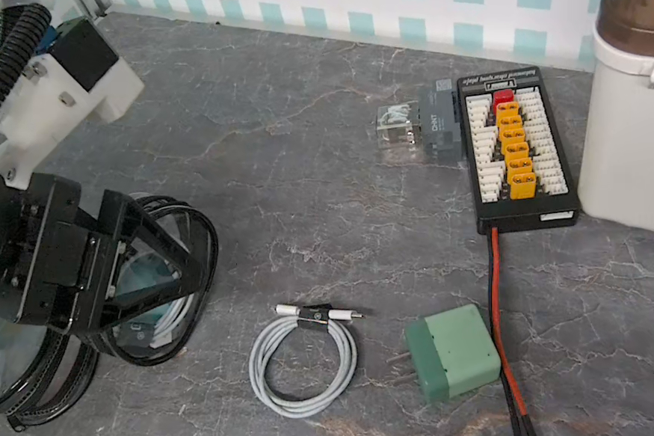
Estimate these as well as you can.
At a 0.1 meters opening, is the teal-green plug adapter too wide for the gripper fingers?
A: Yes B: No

B

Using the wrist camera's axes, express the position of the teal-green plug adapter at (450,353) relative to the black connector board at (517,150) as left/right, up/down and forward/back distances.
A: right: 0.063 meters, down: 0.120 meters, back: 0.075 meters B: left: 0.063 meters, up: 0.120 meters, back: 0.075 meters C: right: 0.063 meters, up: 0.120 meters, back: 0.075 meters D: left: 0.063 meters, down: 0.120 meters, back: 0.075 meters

D

